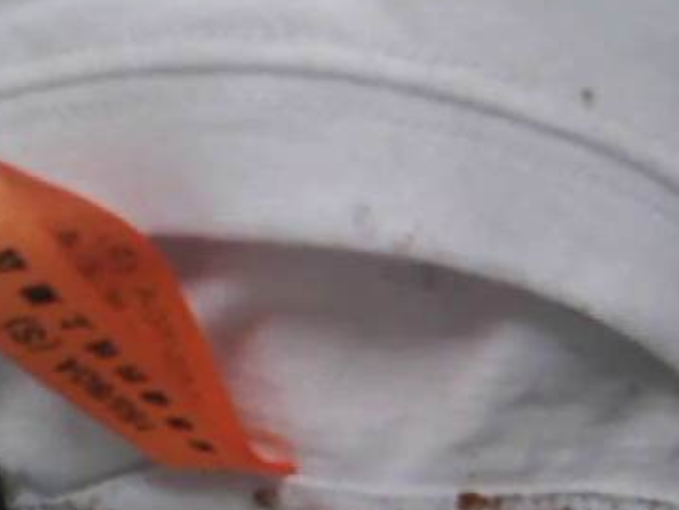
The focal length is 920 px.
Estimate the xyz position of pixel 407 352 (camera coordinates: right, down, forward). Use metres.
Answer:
(0.008, 0.012, 0.114)

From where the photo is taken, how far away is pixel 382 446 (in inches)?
4.60

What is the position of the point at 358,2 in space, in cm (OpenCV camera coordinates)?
(0.2, -2.6, 9.7)

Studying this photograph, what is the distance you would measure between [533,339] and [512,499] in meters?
0.023

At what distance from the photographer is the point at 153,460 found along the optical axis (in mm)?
121

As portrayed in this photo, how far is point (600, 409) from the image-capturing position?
4.58 inches

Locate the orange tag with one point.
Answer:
(91, 324)

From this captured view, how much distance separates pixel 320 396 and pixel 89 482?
3.4cm

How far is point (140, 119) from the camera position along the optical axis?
3.97 inches

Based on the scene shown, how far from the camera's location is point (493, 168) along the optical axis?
4.12 inches

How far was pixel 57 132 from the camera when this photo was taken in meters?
0.099

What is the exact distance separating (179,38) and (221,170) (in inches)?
0.59

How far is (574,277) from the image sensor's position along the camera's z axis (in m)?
0.106

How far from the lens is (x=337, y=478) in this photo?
119 mm

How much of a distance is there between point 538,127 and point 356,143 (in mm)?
20
